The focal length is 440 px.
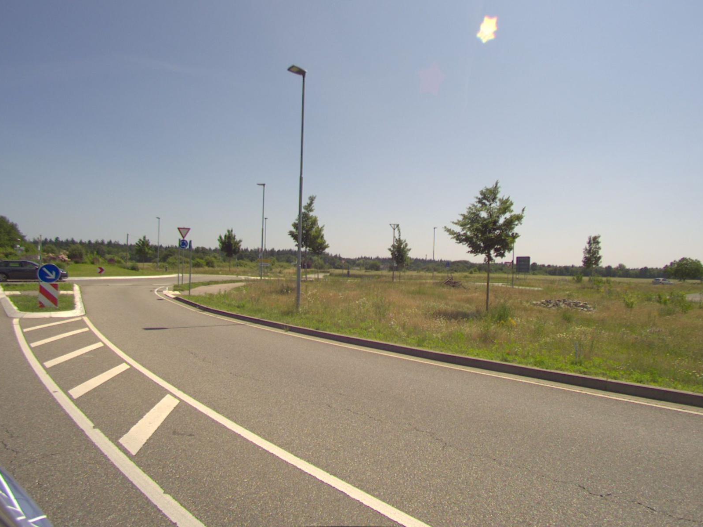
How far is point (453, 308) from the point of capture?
53.8 ft

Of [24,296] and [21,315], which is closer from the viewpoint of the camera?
[21,315]

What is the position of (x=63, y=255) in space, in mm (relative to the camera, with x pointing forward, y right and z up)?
(43442, -28666, 804)

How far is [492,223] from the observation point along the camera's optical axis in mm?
14931

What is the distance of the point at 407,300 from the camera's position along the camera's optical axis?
18.1 m

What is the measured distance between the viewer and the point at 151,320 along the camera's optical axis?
1391cm

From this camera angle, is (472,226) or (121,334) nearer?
(121,334)

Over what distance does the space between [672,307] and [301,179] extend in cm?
1758

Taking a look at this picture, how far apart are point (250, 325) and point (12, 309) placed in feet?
25.4

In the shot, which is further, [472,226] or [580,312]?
[580,312]

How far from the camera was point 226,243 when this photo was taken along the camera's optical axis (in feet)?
220

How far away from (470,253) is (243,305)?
900cm

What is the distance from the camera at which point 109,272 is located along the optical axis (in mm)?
39497

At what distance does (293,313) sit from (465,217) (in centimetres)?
658

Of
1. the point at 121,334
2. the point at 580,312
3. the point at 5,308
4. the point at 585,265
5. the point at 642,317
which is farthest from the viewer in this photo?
the point at 585,265

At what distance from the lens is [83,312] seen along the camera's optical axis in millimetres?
15015

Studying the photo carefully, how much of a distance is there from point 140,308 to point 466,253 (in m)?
12.8

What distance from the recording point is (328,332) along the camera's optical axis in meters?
11.0

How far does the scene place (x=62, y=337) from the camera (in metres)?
9.58

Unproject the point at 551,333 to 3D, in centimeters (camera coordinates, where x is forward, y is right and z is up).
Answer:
(1133, 516, -177)

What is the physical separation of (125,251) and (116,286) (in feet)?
168

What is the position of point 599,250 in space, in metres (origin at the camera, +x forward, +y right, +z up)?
(50.75, 28.65, 1.44)

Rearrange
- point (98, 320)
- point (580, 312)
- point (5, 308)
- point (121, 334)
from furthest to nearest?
point (580, 312)
point (5, 308)
point (98, 320)
point (121, 334)
